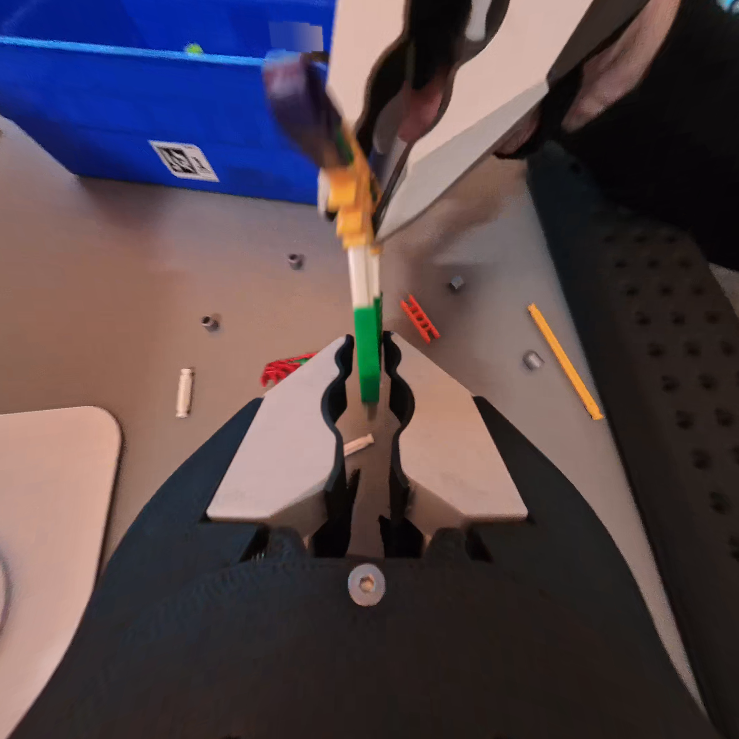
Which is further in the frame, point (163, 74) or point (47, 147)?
point (47, 147)

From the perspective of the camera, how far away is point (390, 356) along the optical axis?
122 millimetres

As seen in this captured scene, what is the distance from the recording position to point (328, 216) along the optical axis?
10.2 cm

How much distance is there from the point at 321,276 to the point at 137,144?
173 mm

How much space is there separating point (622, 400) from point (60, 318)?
0.395 metres

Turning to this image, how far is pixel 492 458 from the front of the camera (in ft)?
0.246

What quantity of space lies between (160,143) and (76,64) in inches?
2.05

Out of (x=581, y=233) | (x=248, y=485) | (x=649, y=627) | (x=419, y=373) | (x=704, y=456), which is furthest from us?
(x=581, y=233)

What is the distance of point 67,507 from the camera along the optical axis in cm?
18.4

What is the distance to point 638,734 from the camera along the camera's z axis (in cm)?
3.6

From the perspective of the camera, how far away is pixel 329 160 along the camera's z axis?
0.064 meters

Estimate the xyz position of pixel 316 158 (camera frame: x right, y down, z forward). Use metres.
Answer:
(-0.011, -0.043, 0.064)

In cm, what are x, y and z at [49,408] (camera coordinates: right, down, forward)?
(-21.6, 2.6, 21.0)

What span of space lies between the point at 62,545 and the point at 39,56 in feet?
0.953

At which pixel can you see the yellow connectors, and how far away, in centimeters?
[351,200], 7.5 centimeters

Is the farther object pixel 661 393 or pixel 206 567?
pixel 661 393

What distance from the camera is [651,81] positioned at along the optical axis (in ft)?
0.601

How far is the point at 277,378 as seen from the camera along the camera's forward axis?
0.680 ft

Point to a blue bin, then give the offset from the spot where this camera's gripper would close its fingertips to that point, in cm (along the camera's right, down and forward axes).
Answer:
[120, 100], offset (-16.5, -16.3, 5.3)
